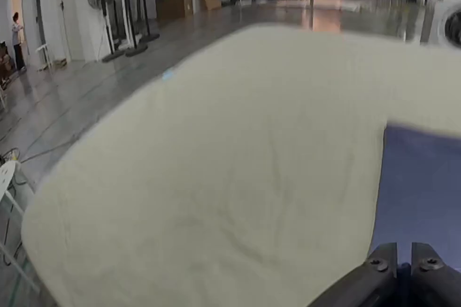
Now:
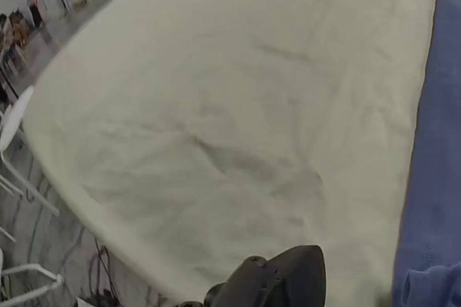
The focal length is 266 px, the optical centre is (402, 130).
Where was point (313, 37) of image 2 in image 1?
[280, 239]
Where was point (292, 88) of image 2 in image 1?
[270, 291]
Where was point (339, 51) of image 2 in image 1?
[301, 255]
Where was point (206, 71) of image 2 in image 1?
[201, 266]
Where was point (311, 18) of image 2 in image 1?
[276, 214]
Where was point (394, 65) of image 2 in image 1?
[343, 268]
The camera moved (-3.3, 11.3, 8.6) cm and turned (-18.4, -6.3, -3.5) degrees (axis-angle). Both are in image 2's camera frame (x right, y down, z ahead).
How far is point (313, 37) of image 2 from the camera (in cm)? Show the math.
In image 1: (280, 239)
Lens distortion: too large to triangulate
Estimated depth ~ 23.4 cm
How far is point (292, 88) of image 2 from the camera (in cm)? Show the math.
In image 1: (270, 291)
Lens distortion: too large to triangulate
Estimated depth ~ 19.3 cm
